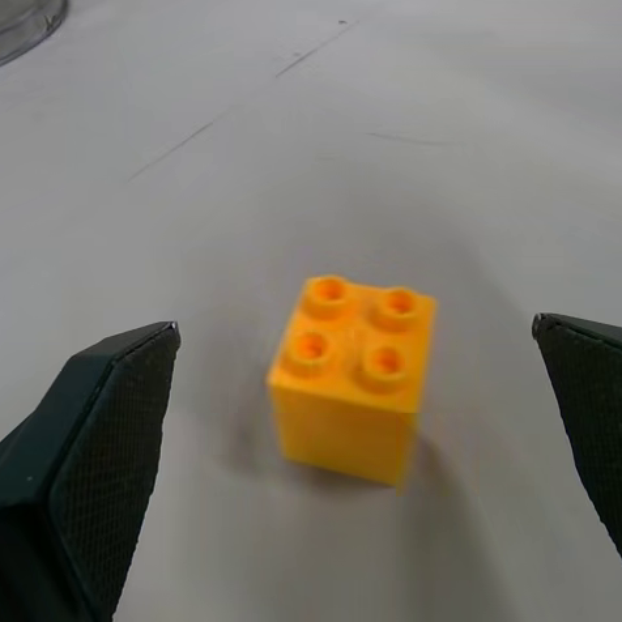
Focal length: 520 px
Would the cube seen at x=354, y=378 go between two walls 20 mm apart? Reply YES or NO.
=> NO
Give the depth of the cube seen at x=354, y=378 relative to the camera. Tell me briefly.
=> From where the picture was taken, the cube seen at x=354, y=378 is about 0.107 m away.
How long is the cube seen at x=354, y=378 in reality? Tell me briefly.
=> The true length of the cube seen at x=354, y=378, not its pixel size, is 0.046 m.
